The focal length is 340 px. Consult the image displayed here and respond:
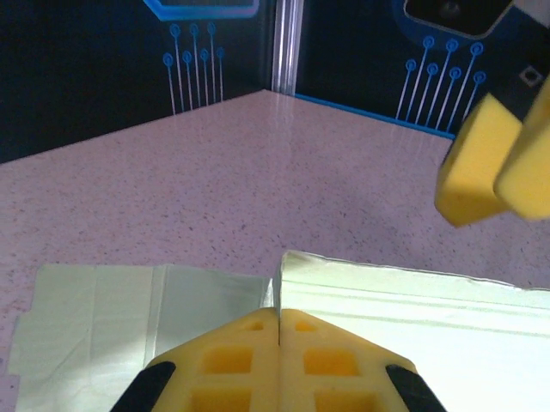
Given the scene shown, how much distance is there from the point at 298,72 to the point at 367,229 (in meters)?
0.506

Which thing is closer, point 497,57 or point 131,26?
point 131,26

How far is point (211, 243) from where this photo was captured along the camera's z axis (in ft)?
0.938

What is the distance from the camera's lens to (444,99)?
571mm

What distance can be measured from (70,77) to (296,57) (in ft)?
1.452

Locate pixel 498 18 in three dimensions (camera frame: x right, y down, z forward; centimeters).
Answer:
(10.2, -8.6, 15.1)

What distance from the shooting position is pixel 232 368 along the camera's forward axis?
0.232 ft

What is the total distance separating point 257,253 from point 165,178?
0.519 feet

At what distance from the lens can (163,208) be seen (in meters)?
0.326

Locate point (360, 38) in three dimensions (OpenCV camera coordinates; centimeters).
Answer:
(15.7, -30.8, 61.1)

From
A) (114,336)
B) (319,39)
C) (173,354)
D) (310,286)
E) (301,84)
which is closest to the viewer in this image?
(173,354)

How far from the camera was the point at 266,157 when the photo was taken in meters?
0.437

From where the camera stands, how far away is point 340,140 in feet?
1.650

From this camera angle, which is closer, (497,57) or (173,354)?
(173,354)

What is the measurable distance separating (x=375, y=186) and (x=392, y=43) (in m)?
0.337

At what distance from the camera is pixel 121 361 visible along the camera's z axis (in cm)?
12.3

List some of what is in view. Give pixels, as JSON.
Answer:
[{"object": "flat panel", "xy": [94, 300]}]

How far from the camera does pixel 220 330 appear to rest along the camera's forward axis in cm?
7.7
